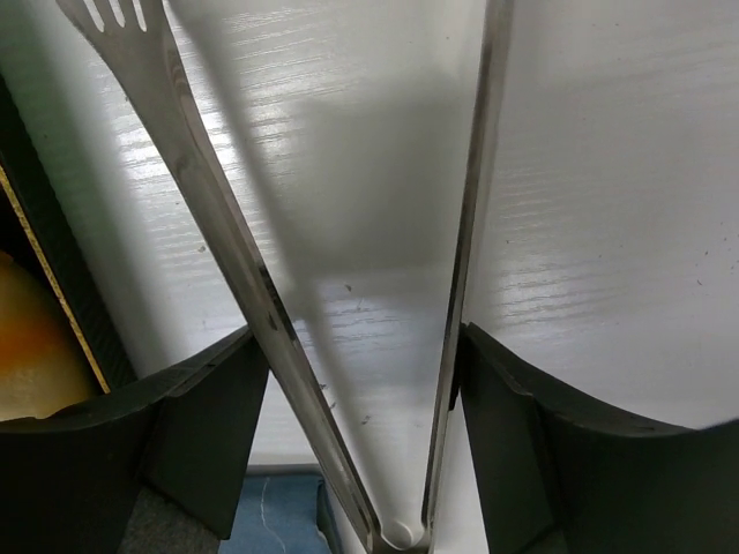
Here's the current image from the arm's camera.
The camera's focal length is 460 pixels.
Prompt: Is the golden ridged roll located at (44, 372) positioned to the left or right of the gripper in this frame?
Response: left

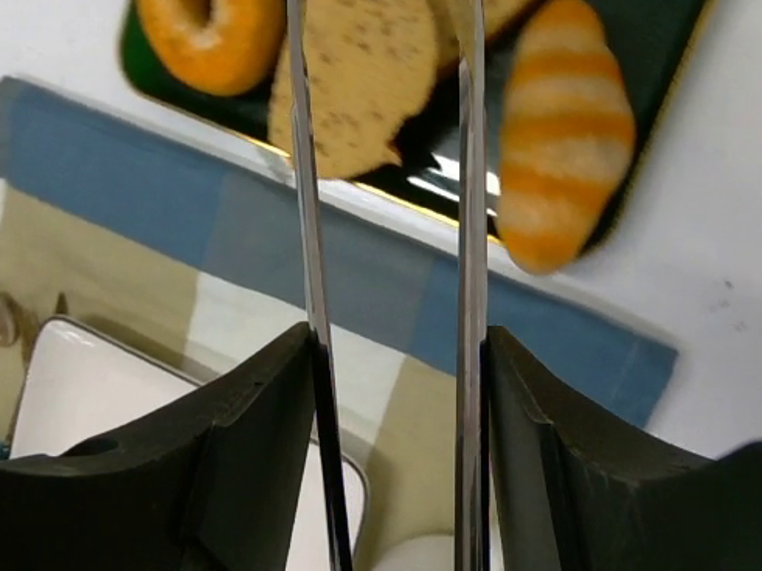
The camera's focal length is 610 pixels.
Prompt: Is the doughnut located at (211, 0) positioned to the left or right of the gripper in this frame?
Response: left

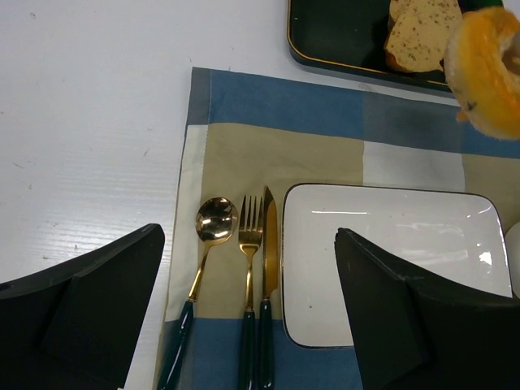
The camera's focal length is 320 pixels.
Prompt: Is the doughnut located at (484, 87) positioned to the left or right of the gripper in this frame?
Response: right

